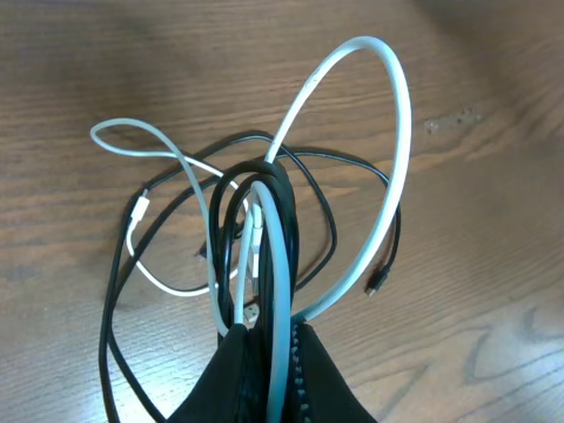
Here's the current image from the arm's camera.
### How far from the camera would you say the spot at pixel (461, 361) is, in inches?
Roughly 15.3 inches.

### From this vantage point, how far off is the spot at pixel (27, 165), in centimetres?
Roughly 26.2 centimetres.

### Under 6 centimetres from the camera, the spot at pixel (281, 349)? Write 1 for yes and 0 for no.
0

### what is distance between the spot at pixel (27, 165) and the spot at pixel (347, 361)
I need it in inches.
Roughly 11.8 inches.

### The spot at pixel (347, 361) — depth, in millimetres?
Roughly 340 millimetres.

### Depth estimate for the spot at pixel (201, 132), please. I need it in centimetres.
Roughly 31.0 centimetres.

